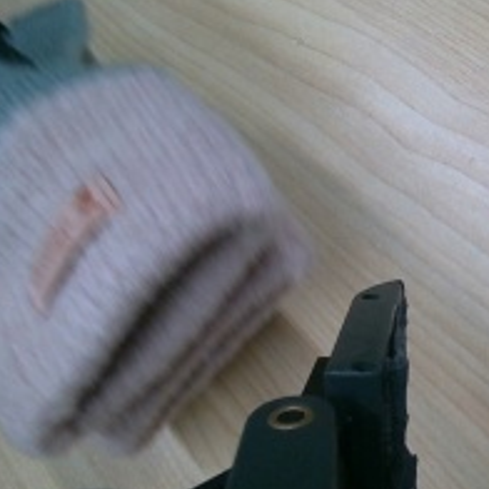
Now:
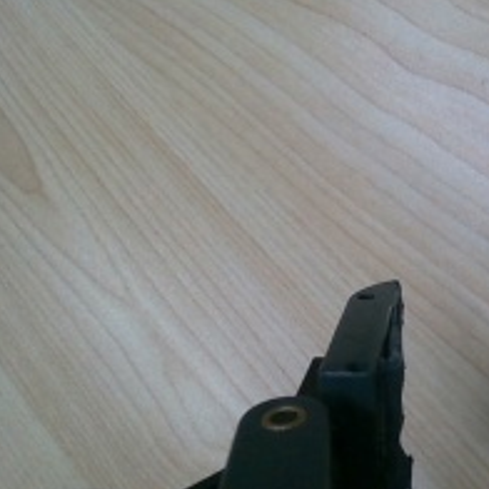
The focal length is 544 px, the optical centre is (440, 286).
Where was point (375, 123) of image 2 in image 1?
[377, 193]
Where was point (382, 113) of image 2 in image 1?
[383, 184]
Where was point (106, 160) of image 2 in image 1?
hidden
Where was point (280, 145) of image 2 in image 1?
[294, 209]
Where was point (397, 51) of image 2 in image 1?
[397, 131]
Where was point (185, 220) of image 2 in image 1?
hidden
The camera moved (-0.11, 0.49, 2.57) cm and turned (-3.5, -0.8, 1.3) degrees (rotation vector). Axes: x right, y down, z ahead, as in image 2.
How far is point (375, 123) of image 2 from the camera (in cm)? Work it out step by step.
Same point in image 1: (377, 193)
Lens distortion: small
With the camera's turn undone = (377, 193) rotated by (3.5, 0.8, -1.3) degrees = (381, 160)
Parallax in y = 160 - 123 = 37 px
Pixels from centre = 160 - 286 = -126 px
Depth = (focal length * move down - pixels from centre * move ahead) / parallax = (544 * 0.49 - (-126) * 2.57) / 37 = (266.56 - (-323.82)) / 37 = 590.38 / 37 = 16.0 cm
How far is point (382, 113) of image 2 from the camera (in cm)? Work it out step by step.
Same point in image 1: (383, 184)
Lens distortion: small
With the camera's turn undone = (383, 184) rotated by (3.5, 0.8, -1.3) degrees = (387, 151)
Parallax in y = 151 - 113 = 38 px
Pixels from centre = 151 - 286 = -135 px
Depth = (focal length * move down - pixels from centre * move ahead) / parallax = (544 * 0.49 - (-135) * 2.57) / 38 = (266.56 - (-346.95)) / 38 = 613.51 / 38 = 16.1 cm
